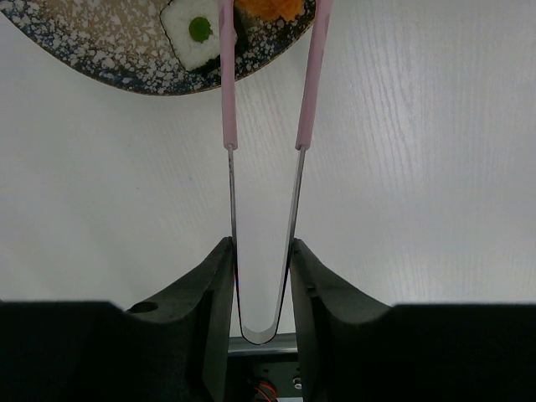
**Is the speckled grey plate @ (109, 50) positioned less than 35 cm from the arm's fingertips? (Y/N)**
Y

